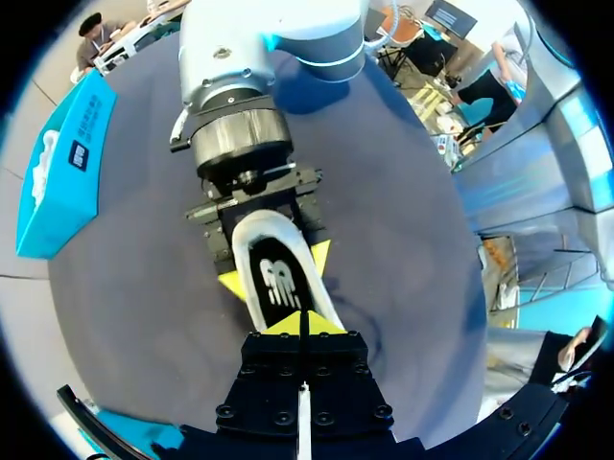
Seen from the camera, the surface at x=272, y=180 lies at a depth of 17 cm.
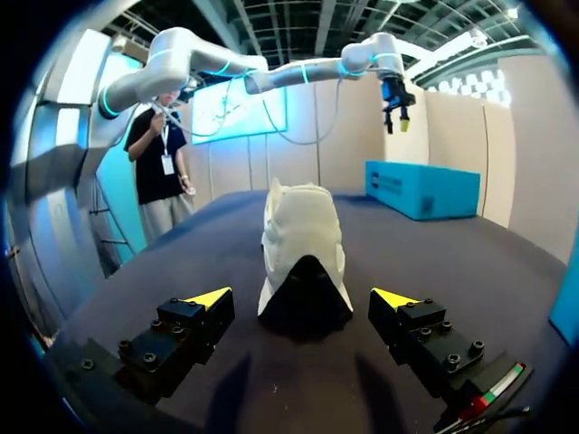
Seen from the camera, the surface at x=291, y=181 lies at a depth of 200 cm.
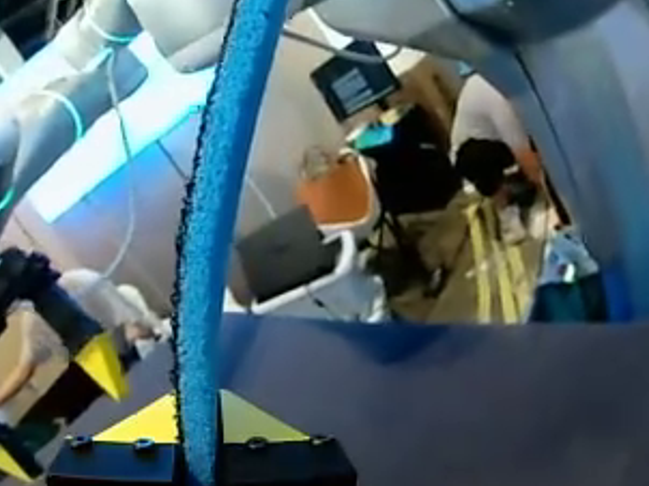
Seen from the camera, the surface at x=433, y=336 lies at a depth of 52 cm.
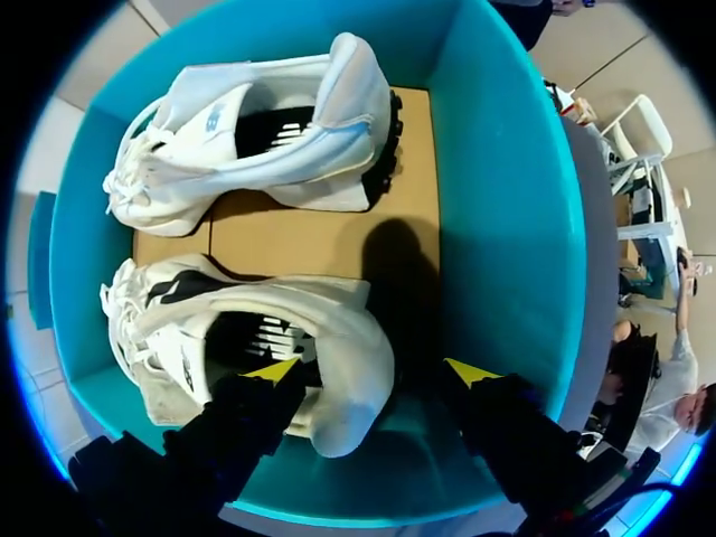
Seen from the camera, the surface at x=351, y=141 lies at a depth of 10 cm.
